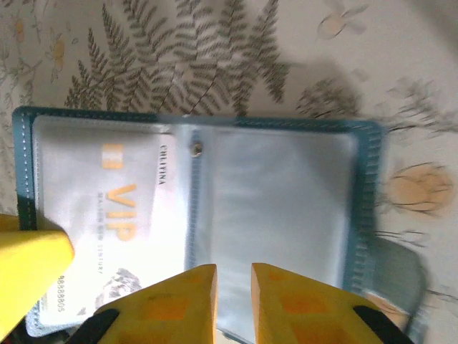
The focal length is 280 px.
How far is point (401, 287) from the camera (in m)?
0.098
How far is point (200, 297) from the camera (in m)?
0.070
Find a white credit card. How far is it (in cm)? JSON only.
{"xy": [107, 189], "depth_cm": 12.3}
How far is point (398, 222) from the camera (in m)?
0.097
